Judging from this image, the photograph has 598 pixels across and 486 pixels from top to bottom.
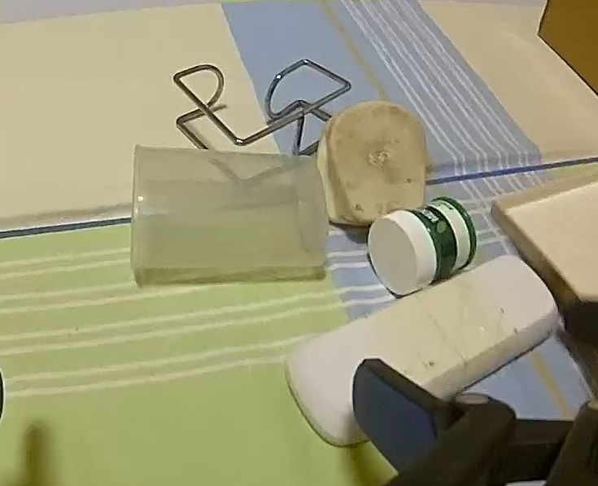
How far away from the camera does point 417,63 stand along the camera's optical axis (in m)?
0.36

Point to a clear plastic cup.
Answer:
(224, 218)

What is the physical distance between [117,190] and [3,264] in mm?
60

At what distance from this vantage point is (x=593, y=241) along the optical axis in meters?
0.26

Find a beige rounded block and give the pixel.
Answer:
[375, 173]

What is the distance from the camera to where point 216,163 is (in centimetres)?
23.2

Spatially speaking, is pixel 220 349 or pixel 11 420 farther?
pixel 220 349

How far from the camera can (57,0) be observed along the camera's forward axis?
1.137 ft

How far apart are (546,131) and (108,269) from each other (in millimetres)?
258

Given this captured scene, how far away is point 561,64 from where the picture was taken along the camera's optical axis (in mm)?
397

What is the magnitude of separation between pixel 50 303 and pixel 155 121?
112 mm

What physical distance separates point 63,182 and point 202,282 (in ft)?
0.26

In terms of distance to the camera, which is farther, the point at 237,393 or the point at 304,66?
the point at 304,66

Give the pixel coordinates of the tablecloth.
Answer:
(66,92)

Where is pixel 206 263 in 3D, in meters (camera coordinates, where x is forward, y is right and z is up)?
(0.227, -0.035, -0.008)

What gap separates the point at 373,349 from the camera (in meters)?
0.20

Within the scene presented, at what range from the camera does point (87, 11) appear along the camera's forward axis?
341 mm

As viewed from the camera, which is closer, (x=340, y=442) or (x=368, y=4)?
(x=340, y=442)

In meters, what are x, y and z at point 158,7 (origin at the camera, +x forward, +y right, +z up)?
(0.354, -0.085, 0.148)

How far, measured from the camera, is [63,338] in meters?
0.20
